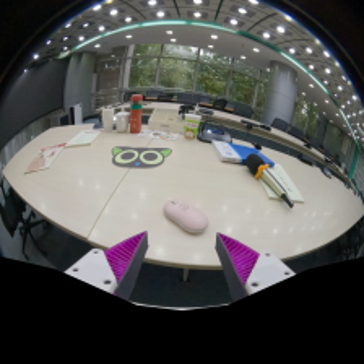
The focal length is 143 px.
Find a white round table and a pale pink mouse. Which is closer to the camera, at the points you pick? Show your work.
White round table: at (98, 192), depth ≈ 33.3 cm
Pale pink mouse: at (185, 217), depth ≈ 28.1 cm
Compare the depths: 28.1 < 33.3
Closer: pale pink mouse
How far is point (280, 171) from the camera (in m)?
0.56
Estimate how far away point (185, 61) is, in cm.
368.0
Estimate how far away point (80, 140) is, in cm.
58.5
